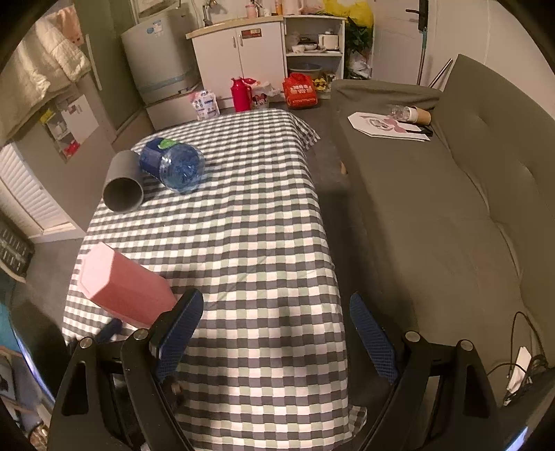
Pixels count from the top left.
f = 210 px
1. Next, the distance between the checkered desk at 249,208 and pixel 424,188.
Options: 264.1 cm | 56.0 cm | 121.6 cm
56.0 cm
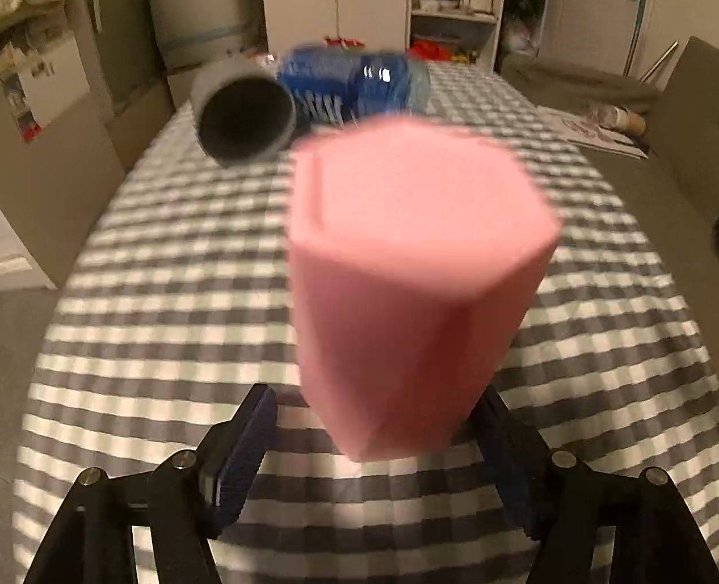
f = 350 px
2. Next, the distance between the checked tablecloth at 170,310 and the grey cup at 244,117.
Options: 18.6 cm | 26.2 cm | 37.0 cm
18.6 cm
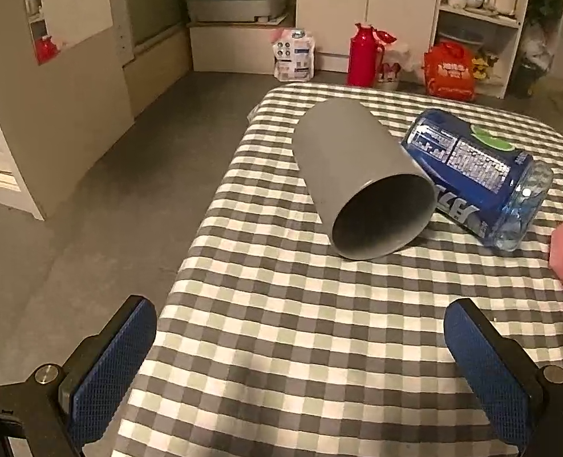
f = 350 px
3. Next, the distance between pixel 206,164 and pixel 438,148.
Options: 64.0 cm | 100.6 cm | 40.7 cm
100.6 cm
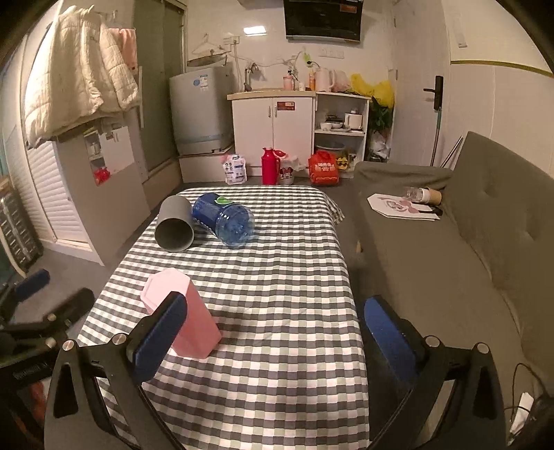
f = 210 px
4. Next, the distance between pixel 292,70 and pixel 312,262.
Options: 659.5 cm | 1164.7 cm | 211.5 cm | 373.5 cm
211.5 cm
